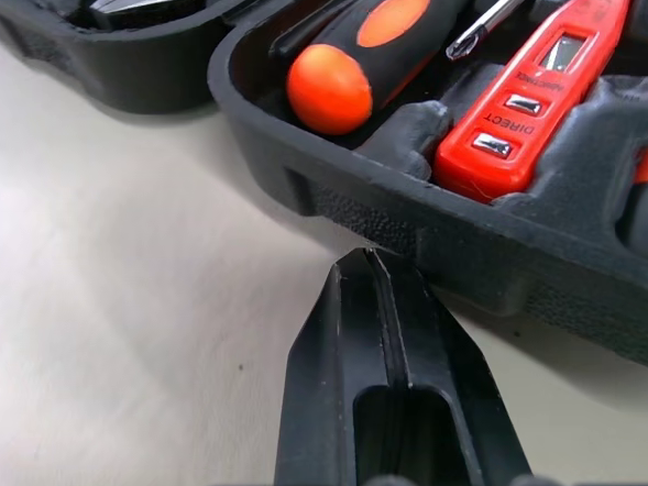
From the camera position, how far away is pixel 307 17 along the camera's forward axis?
0.373 feet

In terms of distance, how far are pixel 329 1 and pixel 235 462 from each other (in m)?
0.114

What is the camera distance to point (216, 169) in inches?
4.68

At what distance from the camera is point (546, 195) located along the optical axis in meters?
0.077

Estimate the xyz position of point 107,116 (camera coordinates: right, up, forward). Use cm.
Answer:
(-6.6, 3.9, 13.2)

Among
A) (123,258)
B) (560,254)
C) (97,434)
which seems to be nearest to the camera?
(560,254)

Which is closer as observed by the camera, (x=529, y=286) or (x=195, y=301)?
(x=529, y=286)

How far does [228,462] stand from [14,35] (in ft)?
0.476

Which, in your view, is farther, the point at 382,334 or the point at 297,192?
the point at 297,192

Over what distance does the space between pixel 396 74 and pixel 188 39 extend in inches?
2.10

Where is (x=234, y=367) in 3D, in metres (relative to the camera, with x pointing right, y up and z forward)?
(-0.018, -0.026, 0.090)

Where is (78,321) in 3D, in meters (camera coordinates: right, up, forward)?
(-0.055, -0.018, 0.097)

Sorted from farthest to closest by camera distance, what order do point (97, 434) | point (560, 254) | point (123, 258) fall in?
point (123, 258), point (97, 434), point (560, 254)

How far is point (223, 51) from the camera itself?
0.327ft

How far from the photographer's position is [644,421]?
0.079 metres

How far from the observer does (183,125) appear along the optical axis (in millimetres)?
128

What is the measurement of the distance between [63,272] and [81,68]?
5.8cm

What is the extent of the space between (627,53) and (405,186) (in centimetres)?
9.1

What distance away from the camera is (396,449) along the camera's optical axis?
2.38 inches

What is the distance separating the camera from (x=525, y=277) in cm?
7.0

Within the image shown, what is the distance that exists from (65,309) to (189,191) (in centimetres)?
4.0

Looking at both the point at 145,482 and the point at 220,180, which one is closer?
the point at 145,482

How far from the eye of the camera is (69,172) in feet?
0.395
